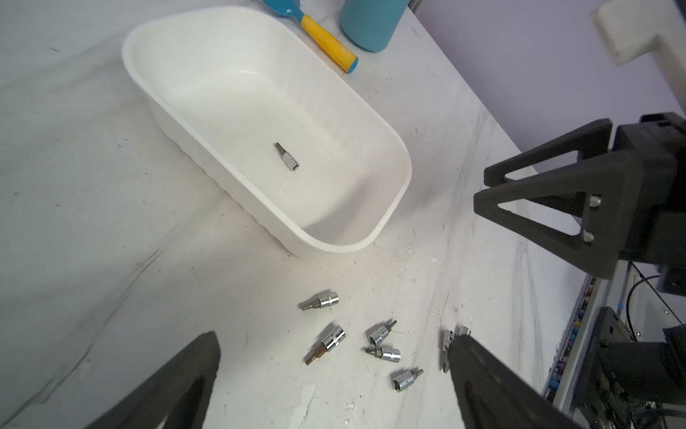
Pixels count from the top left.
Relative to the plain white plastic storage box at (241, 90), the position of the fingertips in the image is lower.
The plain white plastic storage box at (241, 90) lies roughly 11 in from the fingertips.
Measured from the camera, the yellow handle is 14 in away.
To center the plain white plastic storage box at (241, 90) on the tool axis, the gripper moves 4 in to the left and 3 in up.
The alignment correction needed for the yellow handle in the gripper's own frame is 0 in to the right and 5 in up.
